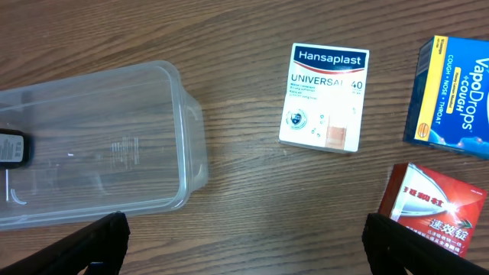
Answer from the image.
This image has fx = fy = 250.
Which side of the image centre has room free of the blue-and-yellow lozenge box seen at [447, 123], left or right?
left
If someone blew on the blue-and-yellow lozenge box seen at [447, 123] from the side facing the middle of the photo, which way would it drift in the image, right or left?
right
